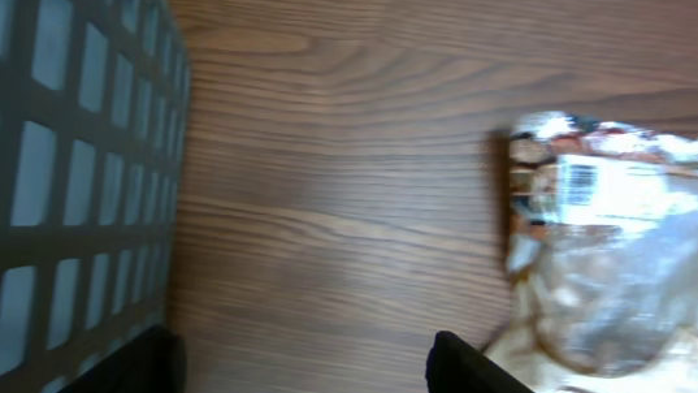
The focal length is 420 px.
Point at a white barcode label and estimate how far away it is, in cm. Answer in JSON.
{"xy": [611, 190], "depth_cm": 23.2}
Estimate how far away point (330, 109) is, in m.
0.30
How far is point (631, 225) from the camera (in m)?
0.23
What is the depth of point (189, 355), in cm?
28.9
